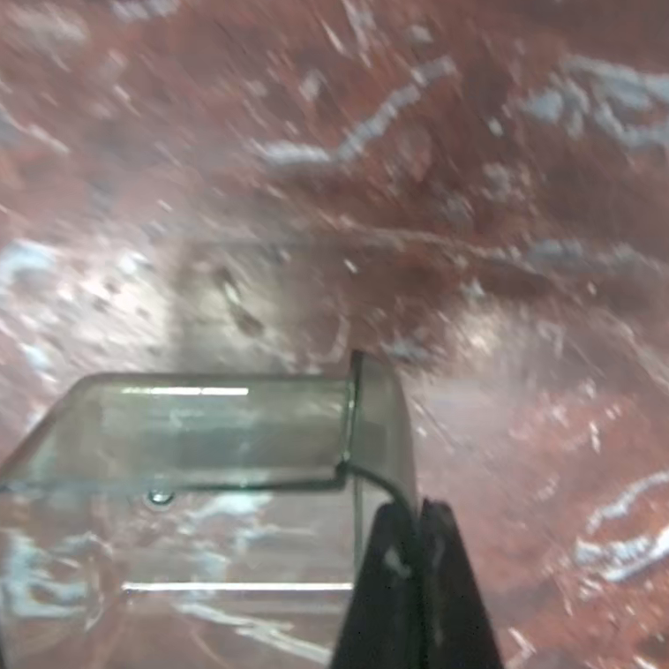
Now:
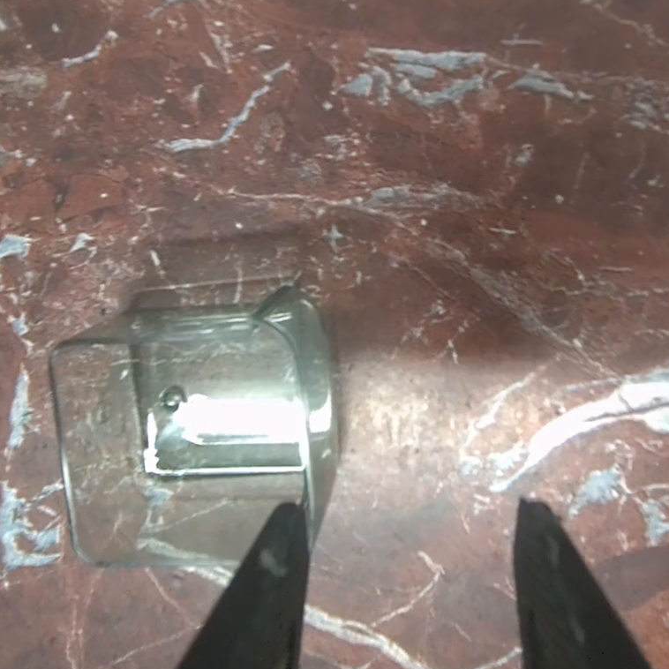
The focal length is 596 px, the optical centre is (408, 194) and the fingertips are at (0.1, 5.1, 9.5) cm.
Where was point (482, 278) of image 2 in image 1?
[648, 360]
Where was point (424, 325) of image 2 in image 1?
[566, 404]
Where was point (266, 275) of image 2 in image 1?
[379, 330]
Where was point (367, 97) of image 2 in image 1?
[551, 123]
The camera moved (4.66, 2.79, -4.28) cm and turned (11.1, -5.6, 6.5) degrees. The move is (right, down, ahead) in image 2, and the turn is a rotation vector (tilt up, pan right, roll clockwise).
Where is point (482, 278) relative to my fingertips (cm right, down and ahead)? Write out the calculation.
Match in image 1: (648, 360)
Lens distortion: small
Corrected for the turn = (648, 360) rotated by (-11.1, 5.6, -6.5) degrees = (767, 469)
Shift in x = 767 − 482 = 285 px
Pixels from centre = 767 − 408 = 359 px
Depth = (focal length × move right − pixels from centre × move ahead) / shift = (596 × 4.66 − 359 × (-4.28)) / 285 = (2777.36 − (-1536.52)) / 285 = 4313.88 / 285 = 15.1 cm
Right of the camera = (x − centre x) × depth / focal length = (482 − 408) × 15.1 / 596 = 1.9 cm
Down from the camera = (y − centre y) × depth / focal length = (278 − 194) × 15.1 / 596 = 2.1 cm
Offset = (right, down, depth) − fingertips = (1.9, 2.1, 15.1) − (0.1, 5.1, 9.5) = (1.8, -3.0, 5.6) cm
Would closing now pinch that exact spot? no
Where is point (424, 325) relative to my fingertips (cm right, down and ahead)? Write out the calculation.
Match in image 1: (566, 404)
Lens distortion: small
Corrected for the turn = (566, 404) rotated by (-11.1, 5.6, -6.5) degrees = (682, 529)
Shift in x = 682 − 424 = 258 px
Pixels from centre = 682 − 408 = 274 px
Depth = (focal length × move right − pixels from centre × move ahead) / shift = (596 × 4.66 − 274 × (-4.28)) / 258 = (2777.36 − (-1172.72)) / 258 = 3950.08 / 258 = 15.3 cm
Right of the camera ≈ 0.4 cm
Down from the camera ≈ 3.1 cm
Offset = (right, down, depth) − fingertips = (0.4, 3.1, 15.3) − (0.1, 5.1, 9.5) = (0.3, -2.0, 5.8) cm
Would closing now pinch that exact spot? no
